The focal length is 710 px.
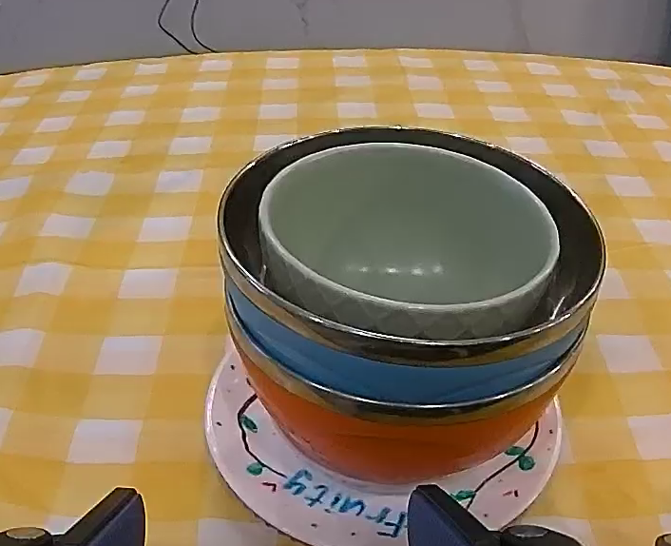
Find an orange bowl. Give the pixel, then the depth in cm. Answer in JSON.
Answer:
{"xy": [367, 435], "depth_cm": 20.5}

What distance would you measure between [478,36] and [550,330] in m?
1.758

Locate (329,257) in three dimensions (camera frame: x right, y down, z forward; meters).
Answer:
(-0.002, -0.005, 0.242)

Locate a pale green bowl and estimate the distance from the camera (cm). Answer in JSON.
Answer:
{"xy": [411, 240], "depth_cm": 25.3}

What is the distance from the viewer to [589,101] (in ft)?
1.940

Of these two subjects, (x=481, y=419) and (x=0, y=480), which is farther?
(x=0, y=480)

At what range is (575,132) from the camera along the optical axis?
537 millimetres

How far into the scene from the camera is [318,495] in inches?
9.93

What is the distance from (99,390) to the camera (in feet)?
1.028

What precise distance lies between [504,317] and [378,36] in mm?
1716

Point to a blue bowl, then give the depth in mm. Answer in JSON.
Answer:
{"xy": [367, 363], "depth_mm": 192}

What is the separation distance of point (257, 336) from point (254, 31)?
5.558ft

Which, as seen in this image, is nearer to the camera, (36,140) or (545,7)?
(36,140)

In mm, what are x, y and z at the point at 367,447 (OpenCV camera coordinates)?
(10, 53, 211)

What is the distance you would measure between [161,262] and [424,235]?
7.52 inches

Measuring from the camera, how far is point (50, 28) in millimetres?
1705

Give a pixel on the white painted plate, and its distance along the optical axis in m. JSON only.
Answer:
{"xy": [542, 458], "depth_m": 0.263}

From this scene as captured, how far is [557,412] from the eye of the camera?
0.282m

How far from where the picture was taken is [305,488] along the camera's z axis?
0.834ft

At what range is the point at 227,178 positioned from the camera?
0.471 metres

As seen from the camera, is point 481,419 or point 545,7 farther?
point 545,7
